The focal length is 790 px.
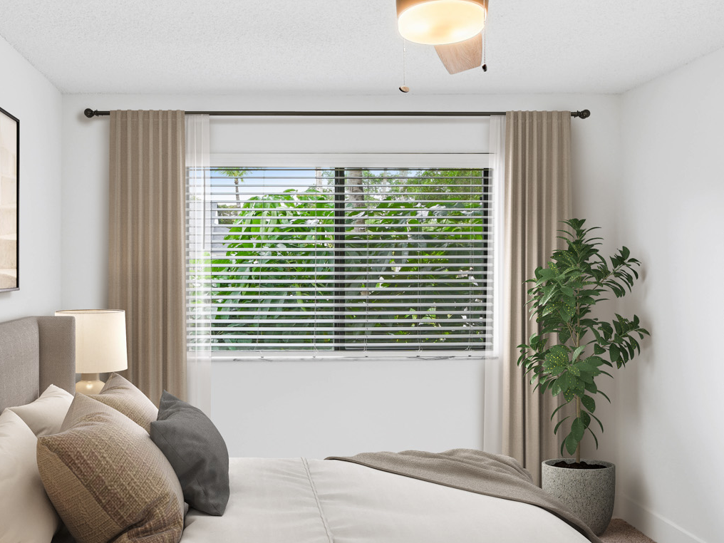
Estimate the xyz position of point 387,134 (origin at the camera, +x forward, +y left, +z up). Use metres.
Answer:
(4.90, -0.14, 0.83)

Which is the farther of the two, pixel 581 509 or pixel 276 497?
pixel 581 509

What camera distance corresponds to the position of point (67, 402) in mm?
3071

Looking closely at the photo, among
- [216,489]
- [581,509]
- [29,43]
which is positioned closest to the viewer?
[216,489]

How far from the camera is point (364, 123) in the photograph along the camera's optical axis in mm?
4873

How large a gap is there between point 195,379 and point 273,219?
108cm

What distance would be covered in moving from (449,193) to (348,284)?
84 cm

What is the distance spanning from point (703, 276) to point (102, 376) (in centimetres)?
320

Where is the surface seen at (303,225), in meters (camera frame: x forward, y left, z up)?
(4.85, 0.37, 0.28)

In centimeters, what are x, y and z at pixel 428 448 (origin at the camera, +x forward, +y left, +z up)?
(489, -39, -108)

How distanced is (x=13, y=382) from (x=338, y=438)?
229 centimetres

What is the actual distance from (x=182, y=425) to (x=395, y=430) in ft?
7.65

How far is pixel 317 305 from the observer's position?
489 cm

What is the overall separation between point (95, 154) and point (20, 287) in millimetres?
1218

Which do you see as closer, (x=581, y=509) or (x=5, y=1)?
(x=5, y=1)

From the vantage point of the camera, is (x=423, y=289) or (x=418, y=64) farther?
(x=423, y=289)

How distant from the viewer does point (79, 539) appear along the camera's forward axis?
2242 mm

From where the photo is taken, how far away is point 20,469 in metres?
2.21

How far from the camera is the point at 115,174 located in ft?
14.9

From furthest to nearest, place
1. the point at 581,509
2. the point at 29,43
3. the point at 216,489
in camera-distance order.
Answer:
the point at 581,509 > the point at 29,43 > the point at 216,489

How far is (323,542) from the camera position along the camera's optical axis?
7.72 feet

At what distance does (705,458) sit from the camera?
13.6 ft

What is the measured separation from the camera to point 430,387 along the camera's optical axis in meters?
4.93
